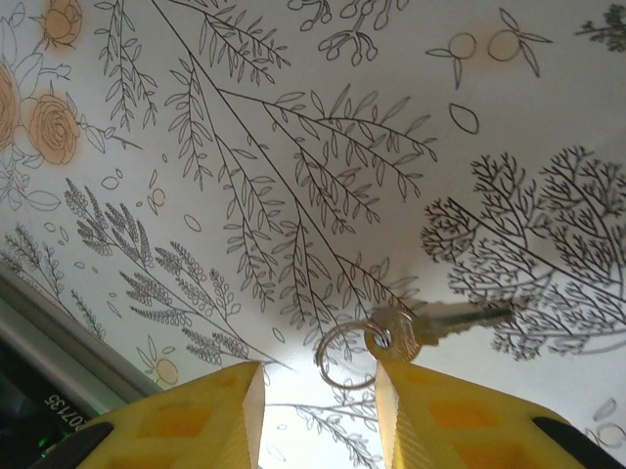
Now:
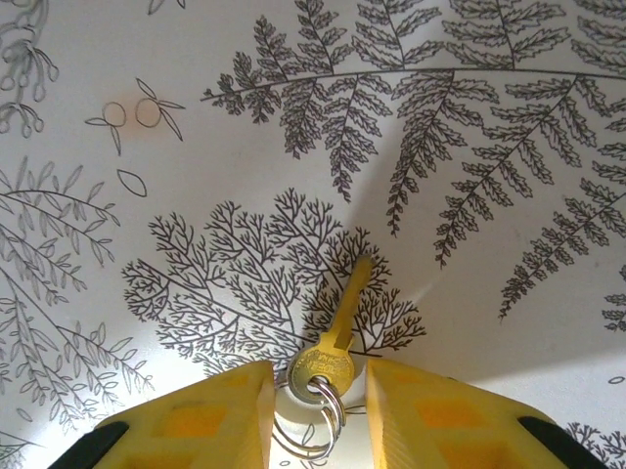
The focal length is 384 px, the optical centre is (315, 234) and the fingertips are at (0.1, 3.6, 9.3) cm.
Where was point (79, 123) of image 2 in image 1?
[419, 53]
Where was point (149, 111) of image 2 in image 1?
[505, 44]
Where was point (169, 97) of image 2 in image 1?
[536, 29]
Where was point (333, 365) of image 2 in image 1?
out of view
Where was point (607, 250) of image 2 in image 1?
out of view
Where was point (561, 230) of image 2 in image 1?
out of view
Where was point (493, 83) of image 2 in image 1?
out of view
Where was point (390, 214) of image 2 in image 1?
out of view
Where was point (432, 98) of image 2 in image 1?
out of view
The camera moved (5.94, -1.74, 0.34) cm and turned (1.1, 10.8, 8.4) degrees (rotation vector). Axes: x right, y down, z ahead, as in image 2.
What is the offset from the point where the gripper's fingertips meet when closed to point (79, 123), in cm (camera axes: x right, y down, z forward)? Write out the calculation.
Match in image 1: (419, 53)
Lens distortion: small
Without the rotation = (419, 53) rotated by (-1.1, -10.8, -8.4) degrees = (318, 59)
Disparity in x = 318 - 79 = 239 px
Pixels from centre = 318 - 315 = 3 px
Depth = (focal length * move right - pixels from centre * move ahead) / disparity = (384 * 5.94 - 3 * 0.34) / 239 = (2280.96 - 1.02) / 239 = 2279.94 / 239 = 9.5 cm
Right of the camera = (x - centre x) * depth / focal length = (79 - 315) * 9.5 / 384 = -5.8 cm
Down from the camera = (y - centre y) * depth / focal length = (123 - 234) * 9.5 / 384 = -2.7 cm
Offset = (right, down, depth) - fingertips = (-5.8, -2.7, 9.5) - (0.1, 3.6, 9.3) = (-5.9, -6.3, 0.2) cm
Between the fingers? no
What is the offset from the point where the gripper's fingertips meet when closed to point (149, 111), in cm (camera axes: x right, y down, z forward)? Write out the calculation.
Match in image 1: (505, 44)
Lens distortion: small
Without the rotation = (505, 44) rotated by (-1.1, -10.8, -8.4) degrees = (394, 46)
Disparity in x = 394 - 149 = 245 px
Pixels from centre = 394 - 315 = 79 px
Depth = (focal length * move right - pixels from centre * move ahead) / disparity = (384 * 5.94 - 79 * 0.34) / 245 = (2280.96 - 26.86) / 245 = 2254.1 / 245 = 9.2 cm
Right of the camera = (x - centre x) * depth / focal length = (149 - 315) * 9.2 / 384 = -4.0 cm
Down from the camera = (y - centre y) * depth / focal length = (111 - 234) * 9.2 / 384 = -2.9 cm
Offset = (right, down, depth) - fingertips = (-4.0, -2.9, 9.2) - (0.1, 3.6, 9.3) = (-4.1, -6.5, -0.1) cm
Between the fingers? no
